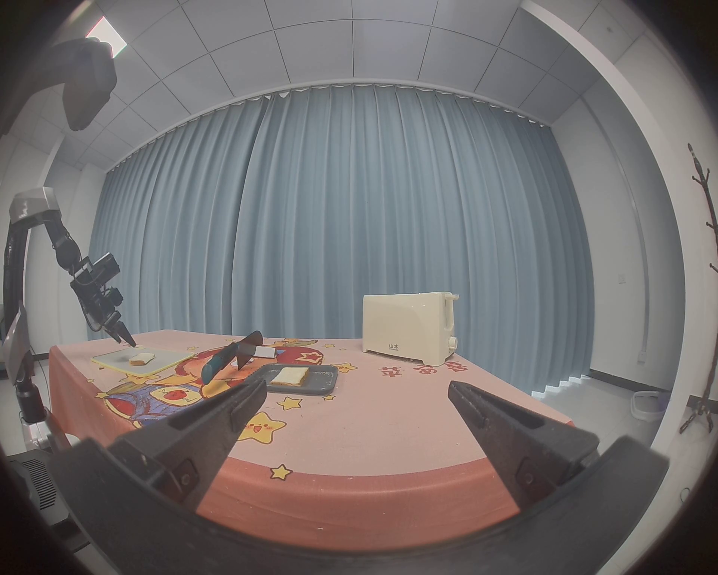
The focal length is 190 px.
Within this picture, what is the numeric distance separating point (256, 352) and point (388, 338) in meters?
0.34

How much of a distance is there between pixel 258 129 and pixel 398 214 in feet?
4.68

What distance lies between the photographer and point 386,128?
129.3 cm

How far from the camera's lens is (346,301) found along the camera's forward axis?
1210 millimetres

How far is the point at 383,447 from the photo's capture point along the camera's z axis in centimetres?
16.6

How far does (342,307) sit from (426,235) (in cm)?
73.1

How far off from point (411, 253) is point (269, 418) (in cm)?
120.1

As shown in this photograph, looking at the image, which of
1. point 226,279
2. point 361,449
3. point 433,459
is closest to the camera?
point 433,459

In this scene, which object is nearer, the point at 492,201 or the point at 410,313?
the point at 410,313

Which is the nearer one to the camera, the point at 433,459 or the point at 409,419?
the point at 433,459

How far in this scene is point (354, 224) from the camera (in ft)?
4.04

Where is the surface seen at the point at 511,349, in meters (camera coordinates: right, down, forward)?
(1.158, 0.465, 1.207)

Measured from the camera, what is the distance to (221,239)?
1.22m

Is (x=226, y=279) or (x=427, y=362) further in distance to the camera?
(x=226, y=279)

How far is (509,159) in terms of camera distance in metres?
1.25

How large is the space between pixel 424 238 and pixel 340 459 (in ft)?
4.25

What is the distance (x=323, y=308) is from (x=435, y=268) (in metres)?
0.77

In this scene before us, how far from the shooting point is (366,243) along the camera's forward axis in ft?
4.08

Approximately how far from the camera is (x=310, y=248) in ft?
4.04

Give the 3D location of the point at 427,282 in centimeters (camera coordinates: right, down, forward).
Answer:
(45.0, -3.7, 123.1)

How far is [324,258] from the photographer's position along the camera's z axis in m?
1.22

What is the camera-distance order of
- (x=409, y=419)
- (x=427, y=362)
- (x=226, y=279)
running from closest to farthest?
(x=409, y=419), (x=427, y=362), (x=226, y=279)

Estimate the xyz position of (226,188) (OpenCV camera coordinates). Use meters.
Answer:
(-1.035, -0.780, 1.247)
